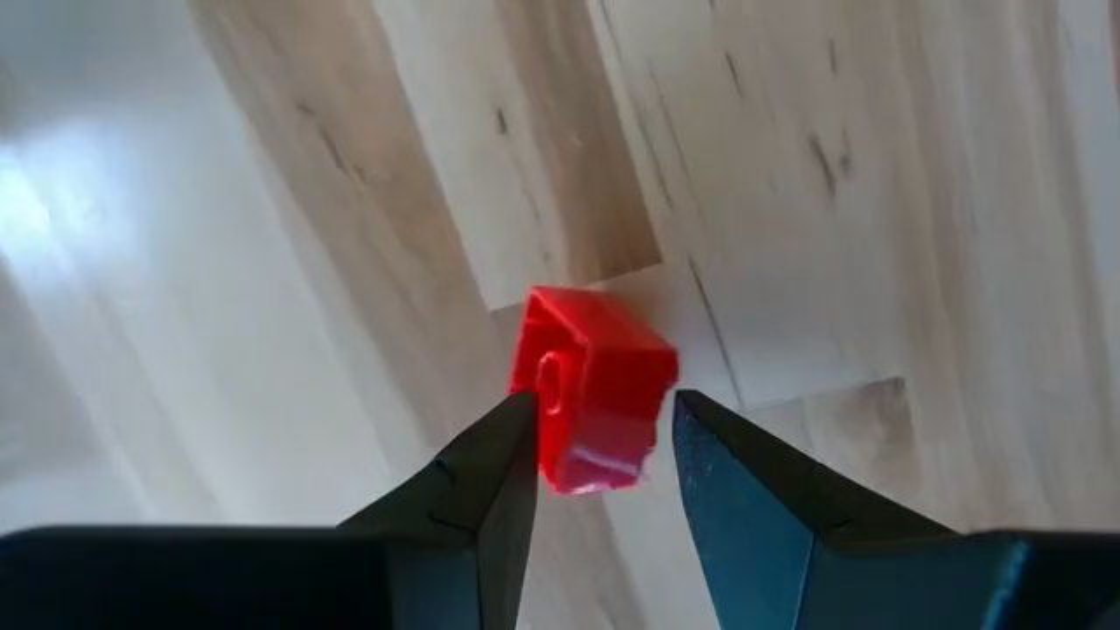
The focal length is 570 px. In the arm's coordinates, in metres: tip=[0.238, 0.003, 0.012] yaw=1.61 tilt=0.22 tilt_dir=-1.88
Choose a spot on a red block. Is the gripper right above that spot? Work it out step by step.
Red block: at (597, 361)
Where the gripper would land: (616, 419)
Offset right in the image ≈ -0.004 m
Offset up in the image ≈ 0.012 m
Image right, in the arm's axes = (cos(yaw), sin(yaw)) = (cos(1.61), sin(1.61)) = (-0.039, 0.999)
Image up, in the arm's axes = (-sin(yaw), cos(yaw)) = (-0.999, -0.039)
Move = offset right × image right + offset up × image up = -0.004 × (-0.039, 0.999) + 0.012 × (-0.999, -0.039) = (-0.012, -0.004) m
Goal = tip + move = (0.238, 0.003) + (-0.012, -0.004) = (0.226, -0.001) m
Distance to move = √((-0.012)² + (-0.004)²) = 0.013 m
Lined up (within 0.02 m)? 0.013 < 0.02, so yes
